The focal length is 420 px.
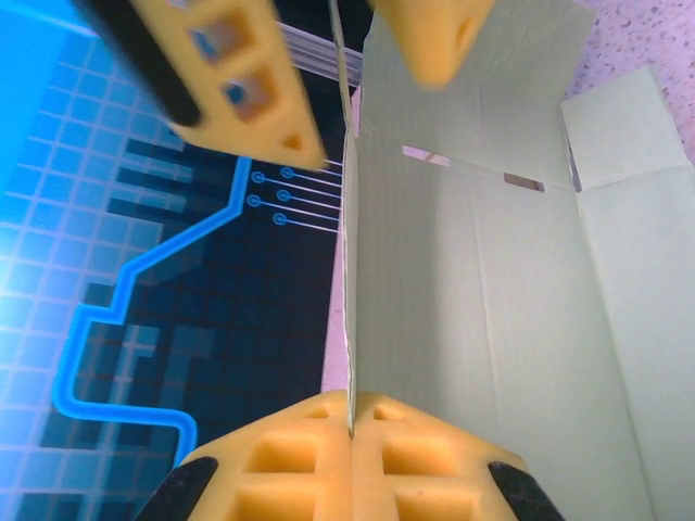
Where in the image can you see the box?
(489, 326)

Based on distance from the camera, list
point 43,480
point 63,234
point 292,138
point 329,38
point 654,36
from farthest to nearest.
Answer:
point 329,38 → point 63,234 → point 43,480 → point 654,36 → point 292,138

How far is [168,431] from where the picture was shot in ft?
1.532

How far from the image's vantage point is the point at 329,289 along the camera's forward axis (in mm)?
581

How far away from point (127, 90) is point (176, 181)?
144mm

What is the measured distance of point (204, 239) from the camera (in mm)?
543

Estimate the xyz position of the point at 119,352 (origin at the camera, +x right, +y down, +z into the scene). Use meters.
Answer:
(-0.256, 0.104, 0.473)

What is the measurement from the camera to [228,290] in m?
0.535

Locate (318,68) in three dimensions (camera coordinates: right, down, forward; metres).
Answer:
(-0.046, -0.304, 0.670)

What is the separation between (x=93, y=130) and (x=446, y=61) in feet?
1.835

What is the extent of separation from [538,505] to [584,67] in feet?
0.797

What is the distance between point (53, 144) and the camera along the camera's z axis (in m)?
0.510

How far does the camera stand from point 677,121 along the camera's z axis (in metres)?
0.174

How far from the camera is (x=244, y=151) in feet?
0.281

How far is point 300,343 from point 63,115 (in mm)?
413

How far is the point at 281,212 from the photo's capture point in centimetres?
59.0

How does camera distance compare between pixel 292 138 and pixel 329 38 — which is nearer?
pixel 292 138

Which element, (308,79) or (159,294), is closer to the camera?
(159,294)
